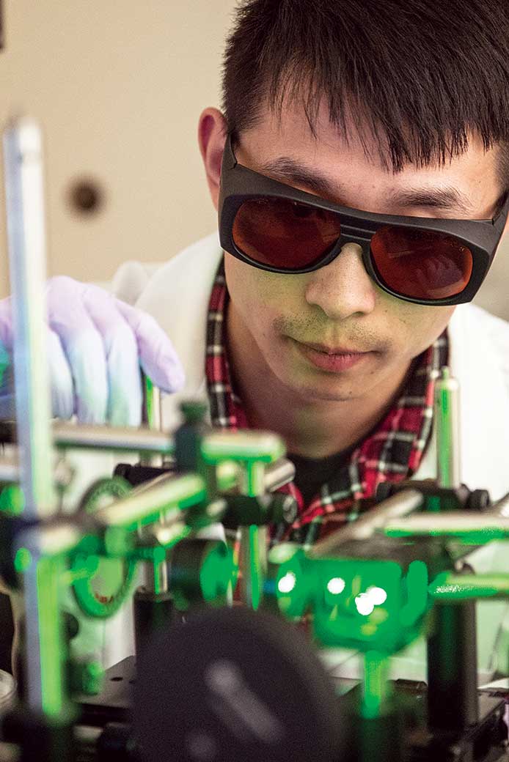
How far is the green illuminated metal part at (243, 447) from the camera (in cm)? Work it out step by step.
Edges: (201, 447), (285, 447)
Actual size ≈ 3.7 cm
Size in the image = 285 - 201 = 84 px
Focal length ≈ 2120 px
Distance from the camera = focal length · actual size / size in the image = 2120 · 3.7 / 84 = 93.4 cm
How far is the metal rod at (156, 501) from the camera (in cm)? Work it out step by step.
Edges: (102, 523), (203, 480)
Actual size ≈ 4.7 cm
Size in the image = √((203 - 102)² + (523 - 480)²) = 110 px
Distance from the camera = focal length · actual size / size in the image = 2120 · 4.7 / 110 = 90.6 cm
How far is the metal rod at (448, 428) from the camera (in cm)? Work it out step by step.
Edges: (447, 367), (446, 487)
Actual size ≈ 5.7 cm
Size in the image = √((447 - 446)² + (487 - 367)²) = 120 px
Distance from the camera = focal length · actual size / size in the image = 2120 · 5.7 / 120 = 100.7 cm
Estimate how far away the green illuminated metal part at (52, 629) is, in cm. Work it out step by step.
Edges: (49, 558), (54, 718)
Actual size ≈ 6.1 cm
Size in the image = √((54 - 49)² + (718 - 558)²) = 160 px
Distance from the camera = focal length · actual size / size in the image = 2120 · 6.1 / 160 = 80.8 cm
